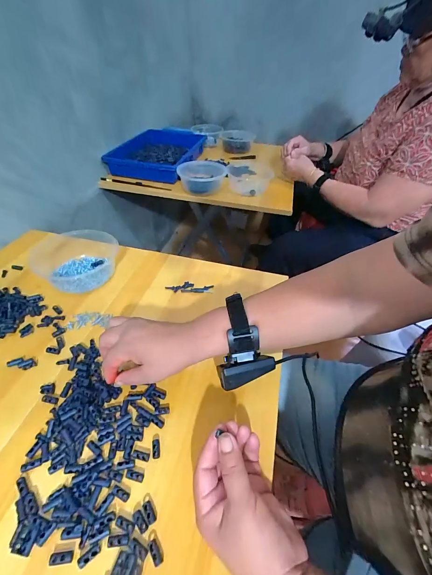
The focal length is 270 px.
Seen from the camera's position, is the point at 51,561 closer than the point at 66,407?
Yes

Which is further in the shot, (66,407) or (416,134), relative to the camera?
(416,134)

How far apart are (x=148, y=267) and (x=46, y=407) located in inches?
11.06

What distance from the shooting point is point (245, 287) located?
492mm

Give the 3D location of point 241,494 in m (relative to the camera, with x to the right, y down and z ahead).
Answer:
(0.021, 0.170, 0.218)

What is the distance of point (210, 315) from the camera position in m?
0.326

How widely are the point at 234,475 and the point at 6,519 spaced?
222 mm

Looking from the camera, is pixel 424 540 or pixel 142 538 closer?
pixel 424 540

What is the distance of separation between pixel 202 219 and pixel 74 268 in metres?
0.882

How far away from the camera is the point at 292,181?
84.8 cm

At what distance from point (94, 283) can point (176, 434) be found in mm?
296

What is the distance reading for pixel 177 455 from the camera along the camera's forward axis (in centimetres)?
29.6

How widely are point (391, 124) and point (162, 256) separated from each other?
67.7 centimetres

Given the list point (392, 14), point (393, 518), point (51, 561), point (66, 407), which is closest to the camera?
point (393, 518)

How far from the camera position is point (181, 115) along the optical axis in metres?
1.408

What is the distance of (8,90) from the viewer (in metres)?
0.491

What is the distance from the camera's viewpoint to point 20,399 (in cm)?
32.9

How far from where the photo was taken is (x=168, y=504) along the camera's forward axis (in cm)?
26.6

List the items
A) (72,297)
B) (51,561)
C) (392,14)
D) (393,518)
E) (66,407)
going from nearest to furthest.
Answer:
(393,518), (51,561), (66,407), (72,297), (392,14)

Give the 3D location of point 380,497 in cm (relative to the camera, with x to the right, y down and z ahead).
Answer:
(13.2, 16.8, 21.2)

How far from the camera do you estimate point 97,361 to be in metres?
0.368

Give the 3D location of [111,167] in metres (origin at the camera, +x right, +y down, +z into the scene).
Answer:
(-0.311, -0.358, 0.788)

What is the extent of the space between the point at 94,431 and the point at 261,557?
0.206 m
